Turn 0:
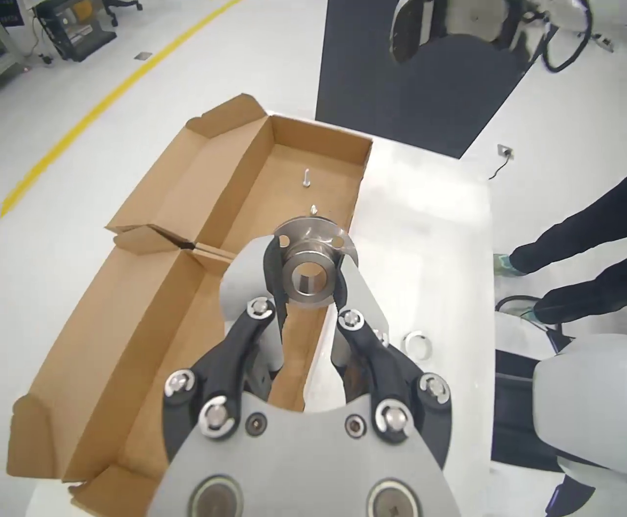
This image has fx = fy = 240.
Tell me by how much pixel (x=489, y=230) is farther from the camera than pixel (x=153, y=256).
roughly 2.7 inches

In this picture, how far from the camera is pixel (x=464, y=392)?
roughly 13.3 inches

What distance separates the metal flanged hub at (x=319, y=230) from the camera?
roughly 5.0 inches

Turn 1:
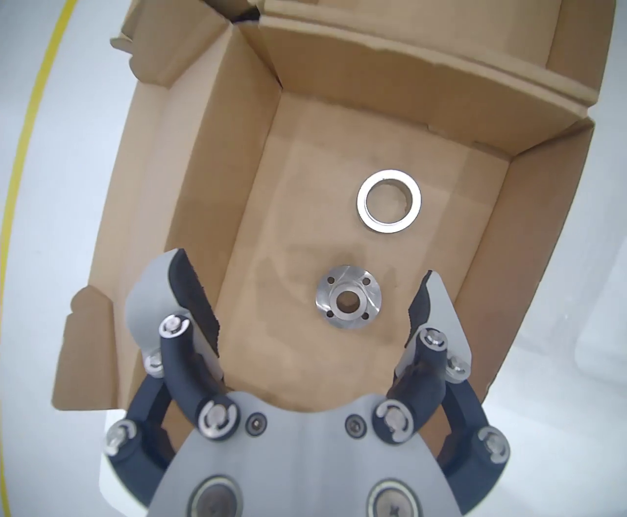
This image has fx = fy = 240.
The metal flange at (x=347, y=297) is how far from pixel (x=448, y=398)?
roughly 5.2 inches

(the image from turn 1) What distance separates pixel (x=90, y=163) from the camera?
roughly 15.0 inches

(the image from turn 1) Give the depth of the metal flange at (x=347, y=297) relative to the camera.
roughly 8.1 inches

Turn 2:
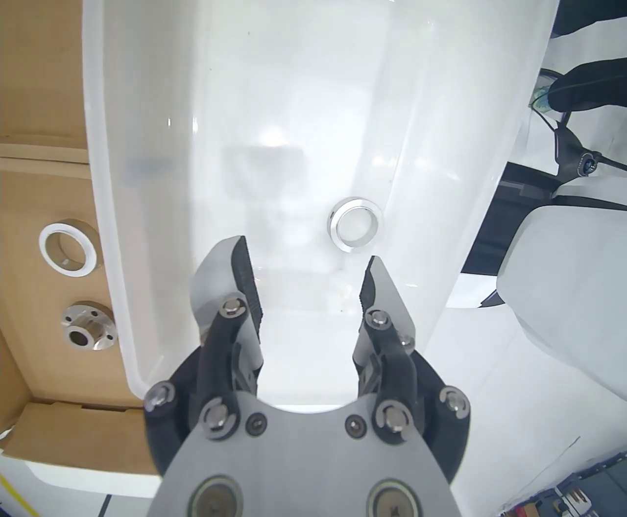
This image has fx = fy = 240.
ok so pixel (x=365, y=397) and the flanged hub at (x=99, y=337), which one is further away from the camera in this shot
the flanged hub at (x=99, y=337)

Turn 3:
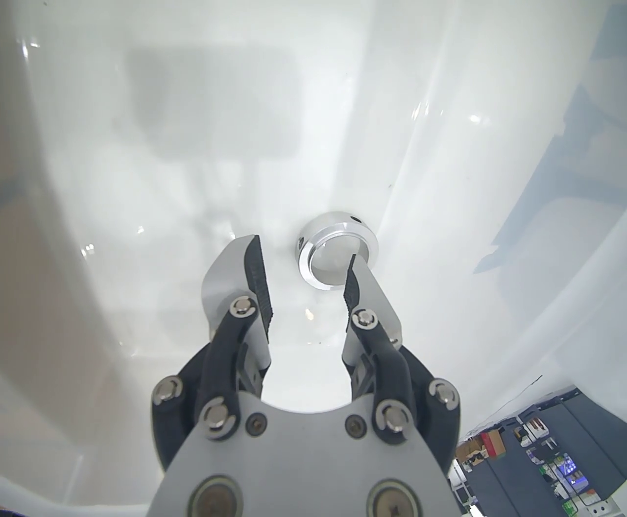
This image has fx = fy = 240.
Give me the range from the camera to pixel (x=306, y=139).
roughly 4.4 inches

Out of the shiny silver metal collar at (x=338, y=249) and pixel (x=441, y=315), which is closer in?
the shiny silver metal collar at (x=338, y=249)

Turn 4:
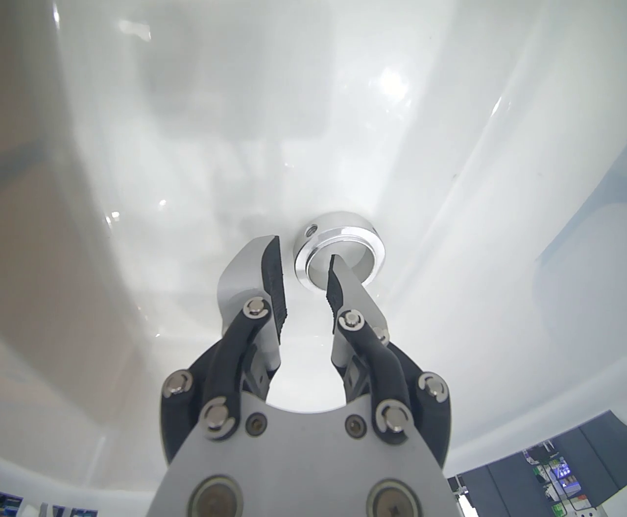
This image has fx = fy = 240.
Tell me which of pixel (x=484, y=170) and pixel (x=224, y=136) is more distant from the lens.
pixel (x=484, y=170)

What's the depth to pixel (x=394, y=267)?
roughly 5.9 inches

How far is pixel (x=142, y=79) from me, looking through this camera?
roughly 3.1 inches

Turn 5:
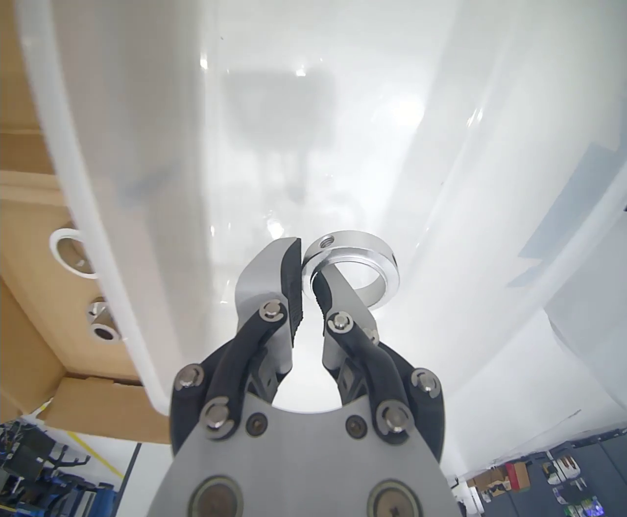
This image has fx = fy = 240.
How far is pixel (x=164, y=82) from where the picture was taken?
roughly 4.1 inches

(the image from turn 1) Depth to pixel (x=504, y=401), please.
roughly 7.6 inches

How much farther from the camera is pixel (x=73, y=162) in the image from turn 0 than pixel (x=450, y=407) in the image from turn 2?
50.4 inches

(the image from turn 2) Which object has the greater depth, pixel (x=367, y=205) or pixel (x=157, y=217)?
pixel (x=367, y=205)

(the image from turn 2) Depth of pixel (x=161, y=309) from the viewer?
roughly 6.7 inches

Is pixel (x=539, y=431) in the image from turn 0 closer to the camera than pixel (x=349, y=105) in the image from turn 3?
no

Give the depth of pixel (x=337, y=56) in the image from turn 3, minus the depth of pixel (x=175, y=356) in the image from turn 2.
-3.6 inches

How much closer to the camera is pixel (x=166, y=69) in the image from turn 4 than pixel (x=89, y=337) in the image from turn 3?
2.2 inches

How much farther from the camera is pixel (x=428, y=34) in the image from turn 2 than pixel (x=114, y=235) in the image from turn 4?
2.0 inches

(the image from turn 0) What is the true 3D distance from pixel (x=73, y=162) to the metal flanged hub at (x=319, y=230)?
roughly 77.8 inches

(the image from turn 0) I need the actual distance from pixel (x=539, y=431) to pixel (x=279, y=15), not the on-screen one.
roughly 140.5 inches

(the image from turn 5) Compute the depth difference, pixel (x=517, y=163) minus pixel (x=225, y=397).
roughly 3.8 inches

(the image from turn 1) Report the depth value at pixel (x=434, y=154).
roughly 7.3 inches

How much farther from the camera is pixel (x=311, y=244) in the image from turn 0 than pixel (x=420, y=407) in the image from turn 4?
2.2 inches

